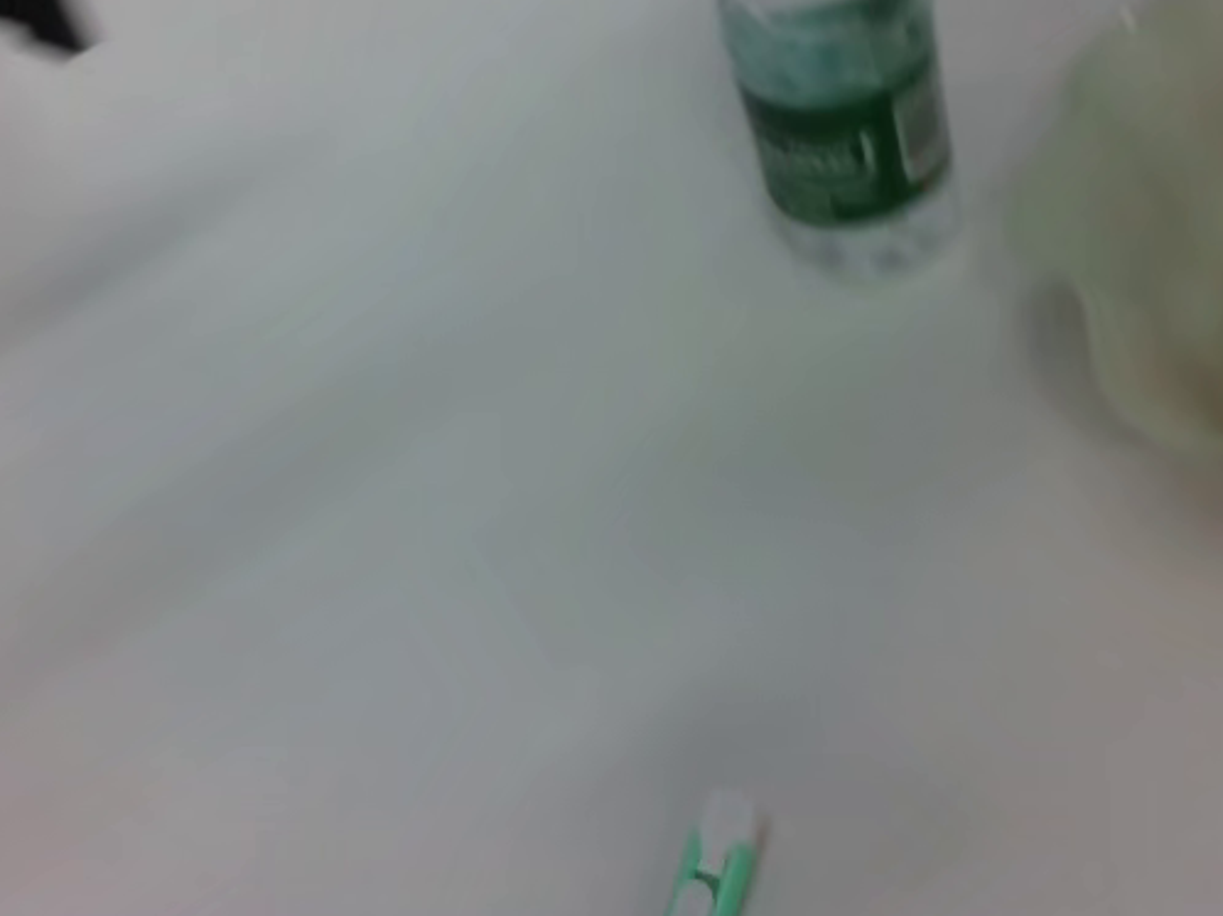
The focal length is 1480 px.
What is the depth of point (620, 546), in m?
0.434
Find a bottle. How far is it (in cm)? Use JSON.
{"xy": [831, 55], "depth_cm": 40.0}
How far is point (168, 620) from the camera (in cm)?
46.7
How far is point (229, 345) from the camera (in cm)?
53.4
